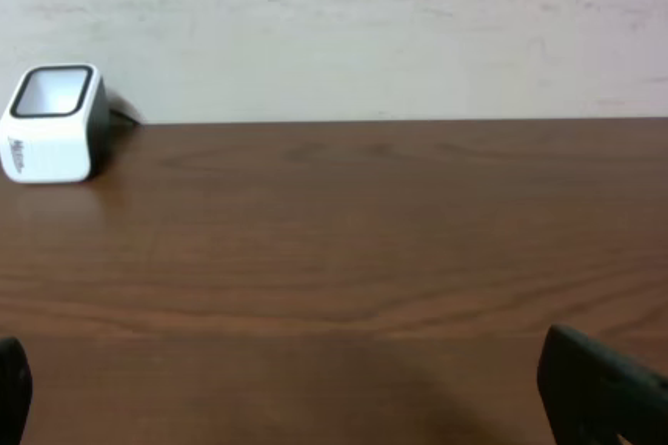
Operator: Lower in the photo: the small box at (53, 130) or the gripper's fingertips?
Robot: The gripper's fingertips are lower in the photo.
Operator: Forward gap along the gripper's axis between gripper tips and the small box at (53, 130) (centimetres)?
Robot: About 36.7 cm, forward only.
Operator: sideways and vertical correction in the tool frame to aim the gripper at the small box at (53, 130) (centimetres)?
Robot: It's 20.6 cm to the left and 6.1 cm down.
